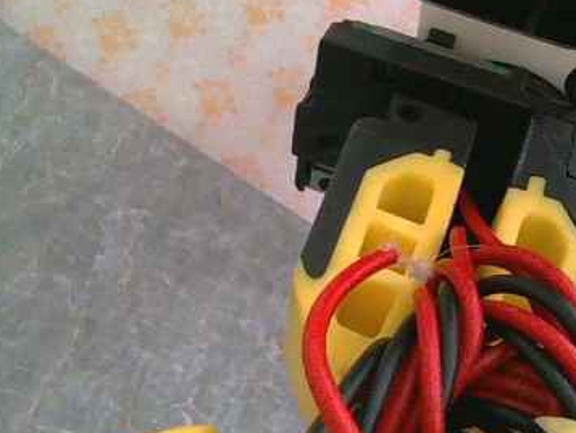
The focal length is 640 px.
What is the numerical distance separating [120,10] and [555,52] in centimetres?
68.7

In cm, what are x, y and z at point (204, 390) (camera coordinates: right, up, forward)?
(-5.7, -12.0, 45.0)

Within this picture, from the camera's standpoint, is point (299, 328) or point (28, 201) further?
point (28, 201)

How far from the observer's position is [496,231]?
12.4 centimetres

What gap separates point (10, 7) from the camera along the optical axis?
0.80 m

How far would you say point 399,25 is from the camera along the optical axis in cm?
65.3

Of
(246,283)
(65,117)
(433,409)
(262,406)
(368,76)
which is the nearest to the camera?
(433,409)

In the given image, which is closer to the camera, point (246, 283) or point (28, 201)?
point (28, 201)

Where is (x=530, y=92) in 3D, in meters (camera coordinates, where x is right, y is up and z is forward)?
(0.055, 0.028, 0.140)

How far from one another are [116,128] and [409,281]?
1.945ft

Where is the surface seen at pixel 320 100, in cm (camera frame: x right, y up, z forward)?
(0.8, 2.8, 15.7)

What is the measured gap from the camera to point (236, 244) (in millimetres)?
604

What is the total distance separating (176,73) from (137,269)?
31.9 centimetres

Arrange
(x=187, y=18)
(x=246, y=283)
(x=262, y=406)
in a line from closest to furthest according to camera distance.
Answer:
(x=262, y=406) → (x=246, y=283) → (x=187, y=18)

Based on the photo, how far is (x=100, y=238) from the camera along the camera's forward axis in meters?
0.53

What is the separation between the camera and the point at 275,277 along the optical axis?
1.938ft

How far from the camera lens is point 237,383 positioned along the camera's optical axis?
469 millimetres

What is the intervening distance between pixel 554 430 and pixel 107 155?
583mm

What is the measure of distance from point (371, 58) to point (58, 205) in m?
0.44

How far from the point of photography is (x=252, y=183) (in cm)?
77.8

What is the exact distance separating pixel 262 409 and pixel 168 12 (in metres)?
0.47

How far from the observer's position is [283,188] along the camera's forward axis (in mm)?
769

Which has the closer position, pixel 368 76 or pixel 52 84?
pixel 368 76
